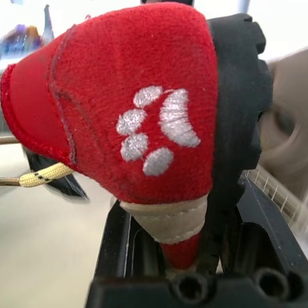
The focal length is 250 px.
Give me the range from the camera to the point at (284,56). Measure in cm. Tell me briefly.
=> Measured from the camera, the point at (284,56) is 19 cm away.
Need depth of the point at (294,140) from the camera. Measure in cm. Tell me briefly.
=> The z-distance from the camera to the point at (294,140) is 20 cm.
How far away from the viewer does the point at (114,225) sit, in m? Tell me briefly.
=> The point at (114,225) sits 0.07 m from the camera.
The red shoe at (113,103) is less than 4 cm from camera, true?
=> No.
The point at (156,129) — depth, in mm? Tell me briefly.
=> In this image, the depth of the point at (156,129) is roughly 54 mm.
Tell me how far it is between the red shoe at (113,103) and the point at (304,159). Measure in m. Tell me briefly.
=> The distance from the red shoe at (113,103) to the point at (304,159) is 0.20 m.
